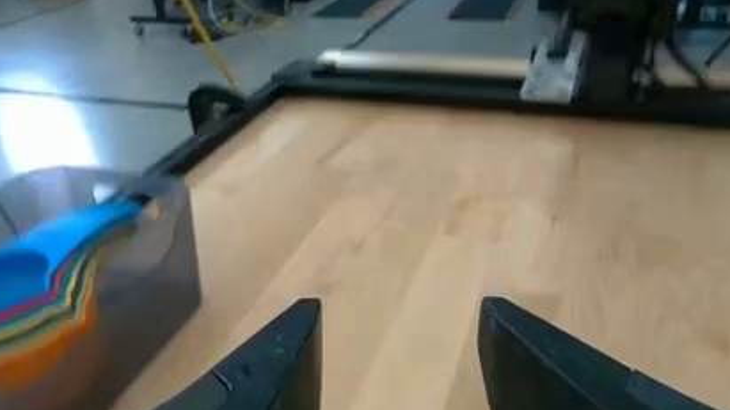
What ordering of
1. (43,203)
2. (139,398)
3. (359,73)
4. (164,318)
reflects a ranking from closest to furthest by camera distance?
(139,398), (164,318), (43,203), (359,73)

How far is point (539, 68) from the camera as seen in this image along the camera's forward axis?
656 millimetres

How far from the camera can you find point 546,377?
7.7 centimetres

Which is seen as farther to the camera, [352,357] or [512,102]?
[512,102]

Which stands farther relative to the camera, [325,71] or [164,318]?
[325,71]

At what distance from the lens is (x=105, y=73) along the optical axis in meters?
3.729

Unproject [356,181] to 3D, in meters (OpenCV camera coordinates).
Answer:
(-0.009, -0.020, 0.523)

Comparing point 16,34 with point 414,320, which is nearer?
point 414,320

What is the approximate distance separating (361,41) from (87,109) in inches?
68.78

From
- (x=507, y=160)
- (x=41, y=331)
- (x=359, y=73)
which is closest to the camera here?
(x=41, y=331)

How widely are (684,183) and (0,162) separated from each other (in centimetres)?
302.7

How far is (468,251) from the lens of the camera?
423 mm

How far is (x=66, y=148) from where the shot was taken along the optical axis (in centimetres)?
281.1

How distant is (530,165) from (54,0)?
6134 millimetres

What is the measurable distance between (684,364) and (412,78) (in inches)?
18.36

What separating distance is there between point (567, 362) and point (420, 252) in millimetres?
348

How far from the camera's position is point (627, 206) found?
45.8 centimetres

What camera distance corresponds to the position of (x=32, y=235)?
1.062 ft

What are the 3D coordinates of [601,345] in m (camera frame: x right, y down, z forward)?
(0.137, 0.082, 0.335)

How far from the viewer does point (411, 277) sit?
40.1 centimetres

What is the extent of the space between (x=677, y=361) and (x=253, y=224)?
316 mm

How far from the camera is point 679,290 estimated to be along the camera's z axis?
0.372m

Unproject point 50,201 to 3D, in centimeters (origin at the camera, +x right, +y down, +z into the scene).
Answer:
(-21.8, -0.2, 39.0)
